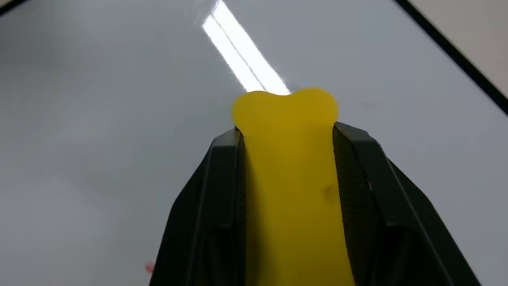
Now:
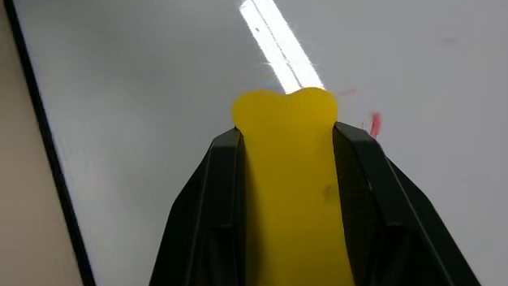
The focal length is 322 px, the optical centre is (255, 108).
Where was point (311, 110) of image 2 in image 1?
moved
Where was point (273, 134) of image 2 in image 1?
moved
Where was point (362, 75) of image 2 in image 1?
hidden
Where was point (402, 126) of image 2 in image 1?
hidden
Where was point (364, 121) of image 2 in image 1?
hidden
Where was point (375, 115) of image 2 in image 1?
hidden
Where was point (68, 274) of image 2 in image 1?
out of view
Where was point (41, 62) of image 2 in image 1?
out of view
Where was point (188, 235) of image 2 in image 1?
on the gripper
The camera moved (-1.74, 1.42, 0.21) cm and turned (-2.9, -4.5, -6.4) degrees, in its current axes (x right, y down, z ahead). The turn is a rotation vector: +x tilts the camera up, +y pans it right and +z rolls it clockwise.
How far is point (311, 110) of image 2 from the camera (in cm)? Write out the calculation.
In image 1: it moved, so can't triangulate
Estimated depth ~ 9.8 cm
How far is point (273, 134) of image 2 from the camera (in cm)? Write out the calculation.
In image 1: it moved, so can't triangulate
Estimated depth ~ 9.4 cm
